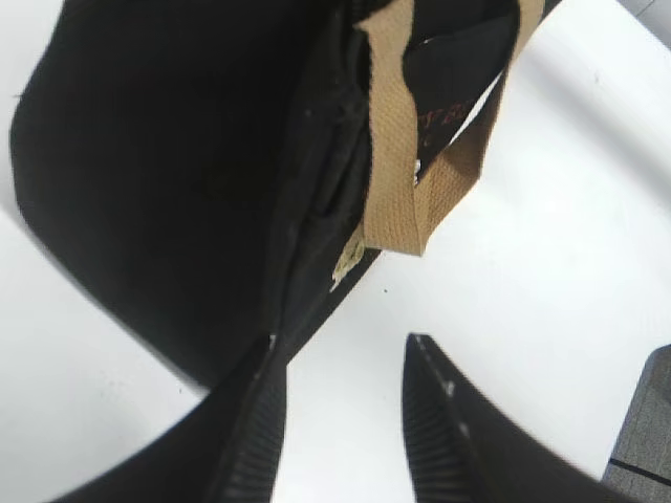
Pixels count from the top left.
(1) depth from camera for the surface at (x=444, y=233)
Use inches. No need to be exact. Tell me briefly.
Solution: About 11in from the camera.
(2) Tell me the distance between the camera and the surface at (x=3, y=102). Use inches. No need to be exact. Tell me briefly.
Solution: Somewhere near 8in.
(3) Straight-line distance, the surface at (x=3, y=102) to the surface at (x=485, y=304) in inches? No need to be exact. Tell me briefly.
Solution: About 9in.
(4) Can you tell how far the surface at (x=462, y=346) is from the camera in inches? No need to be exact. Tell me briefly.
Solution: Around 10in.
